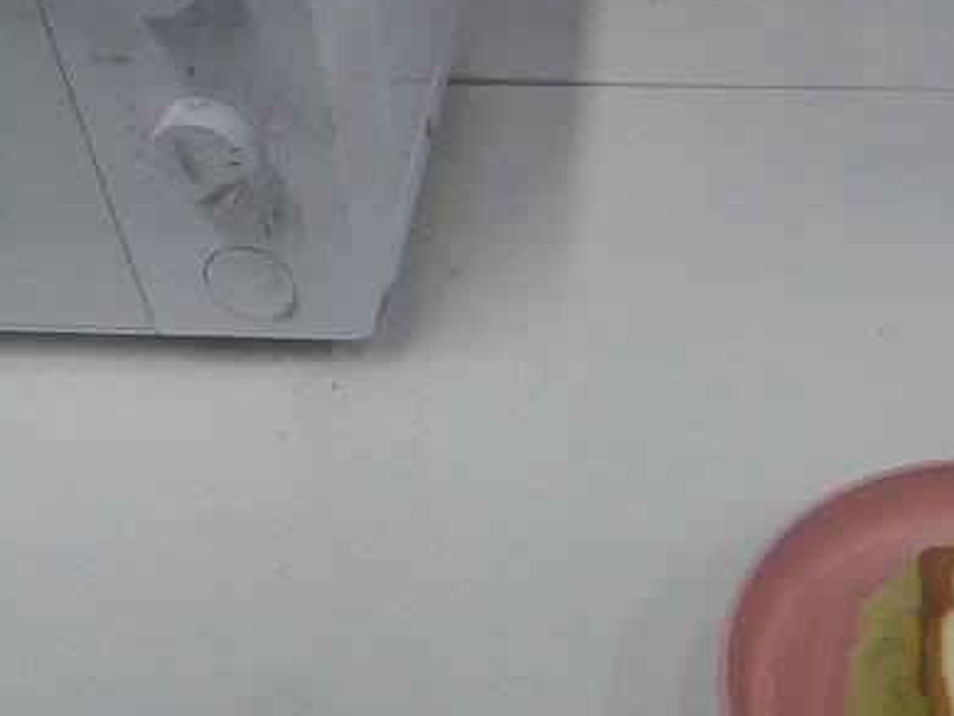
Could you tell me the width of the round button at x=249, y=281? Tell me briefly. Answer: Something like 35 mm.
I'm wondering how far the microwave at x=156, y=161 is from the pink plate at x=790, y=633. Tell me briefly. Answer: Roughly 281 mm.
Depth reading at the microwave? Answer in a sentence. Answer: The depth is 443 mm.
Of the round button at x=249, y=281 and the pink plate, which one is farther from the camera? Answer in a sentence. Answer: I think the round button.
